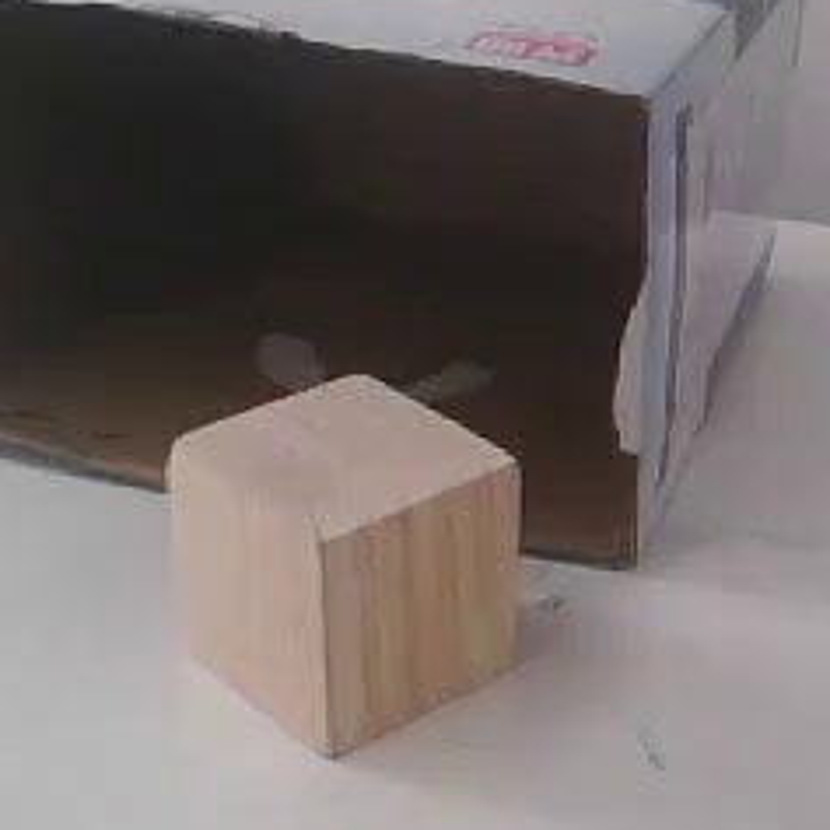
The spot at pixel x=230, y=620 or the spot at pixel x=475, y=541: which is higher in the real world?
the spot at pixel x=475, y=541
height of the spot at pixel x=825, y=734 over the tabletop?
0.0 centimeters
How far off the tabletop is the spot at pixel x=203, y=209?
1.5 centimeters
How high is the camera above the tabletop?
25.3 centimeters
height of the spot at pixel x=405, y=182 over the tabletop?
1.9 centimeters
